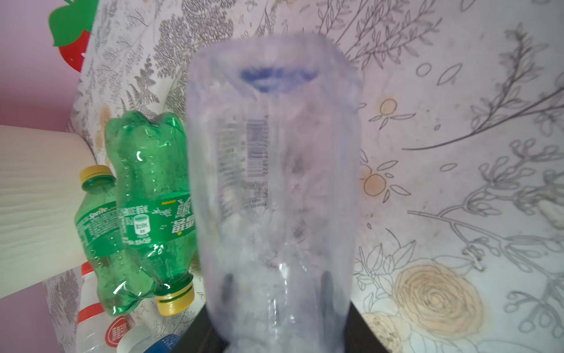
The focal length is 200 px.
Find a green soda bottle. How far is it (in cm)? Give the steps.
Location: (145, 146)
Endpoints: (143, 114), (164, 315)
Span in the image = √((164 − 143)² + (315 − 114)²) = 202 px
Real span ≈ 16.2 cm
Depth = focal length × real span / span in the image = 200 × 16.2 / 202 = 16.0 cm
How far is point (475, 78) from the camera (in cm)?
9.3
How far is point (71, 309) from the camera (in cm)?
44.9
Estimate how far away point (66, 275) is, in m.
0.450
